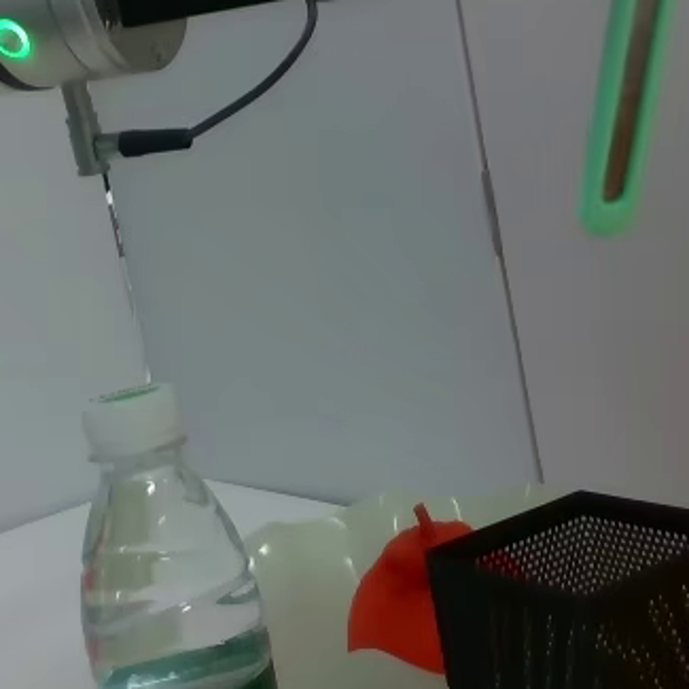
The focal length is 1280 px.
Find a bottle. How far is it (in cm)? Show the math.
Location: (174, 632)
Edges: (85, 627), (258, 594)
Apparent size = sqrt((258 - 85)**2 + (627 - 594)**2) = 176 px
Physical size ~ 5.7 cm
Distance from the camera = focal length * physical size / apparent size = 1280 * 5.7 / 176 = 41.5 cm
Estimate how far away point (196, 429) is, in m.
1.012
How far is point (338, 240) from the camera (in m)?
0.808
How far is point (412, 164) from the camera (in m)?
0.736
